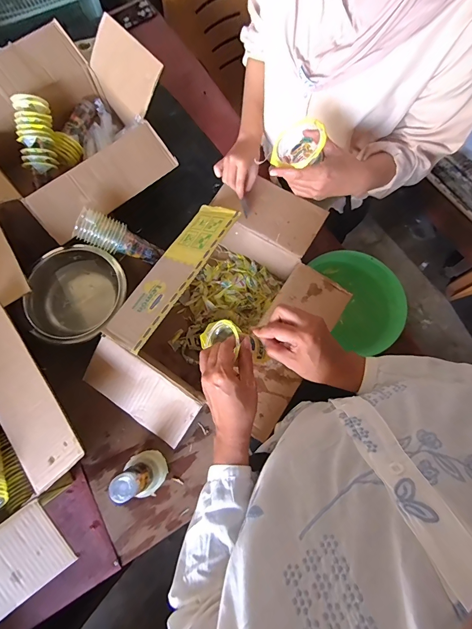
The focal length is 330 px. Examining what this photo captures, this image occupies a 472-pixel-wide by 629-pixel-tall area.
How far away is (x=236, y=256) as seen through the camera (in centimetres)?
78.9

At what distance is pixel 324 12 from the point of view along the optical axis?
466 mm

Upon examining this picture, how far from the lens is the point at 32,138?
2.469 feet

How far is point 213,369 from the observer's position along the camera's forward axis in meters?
0.423

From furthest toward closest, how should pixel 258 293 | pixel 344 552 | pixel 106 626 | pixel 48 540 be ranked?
pixel 106 626, pixel 258 293, pixel 48 540, pixel 344 552

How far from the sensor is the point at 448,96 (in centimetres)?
48.0

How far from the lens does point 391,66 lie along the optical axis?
1.516 ft

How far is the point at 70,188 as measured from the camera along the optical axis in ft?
2.381

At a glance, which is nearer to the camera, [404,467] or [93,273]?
[404,467]

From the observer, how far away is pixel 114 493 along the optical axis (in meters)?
0.512

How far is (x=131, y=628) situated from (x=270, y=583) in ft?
4.695

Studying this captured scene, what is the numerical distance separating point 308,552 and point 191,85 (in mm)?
1103

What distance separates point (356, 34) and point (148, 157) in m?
0.479

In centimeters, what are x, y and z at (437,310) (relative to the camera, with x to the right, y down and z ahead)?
(91.1, -1.7, 148.5)

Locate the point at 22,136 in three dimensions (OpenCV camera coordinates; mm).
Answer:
(-488, -406, 751)

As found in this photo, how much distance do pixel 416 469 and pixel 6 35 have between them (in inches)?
61.59

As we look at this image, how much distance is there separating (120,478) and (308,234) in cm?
55.6

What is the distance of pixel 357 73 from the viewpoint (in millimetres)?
484

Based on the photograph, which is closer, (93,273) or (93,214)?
(93,214)

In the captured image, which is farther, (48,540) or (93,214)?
(93,214)

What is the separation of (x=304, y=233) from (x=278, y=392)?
0.324 metres

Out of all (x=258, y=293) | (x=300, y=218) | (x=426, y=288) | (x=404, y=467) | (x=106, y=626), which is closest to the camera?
(x=404, y=467)

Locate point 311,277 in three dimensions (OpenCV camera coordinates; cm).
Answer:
(15.0, -7.5, 65.8)
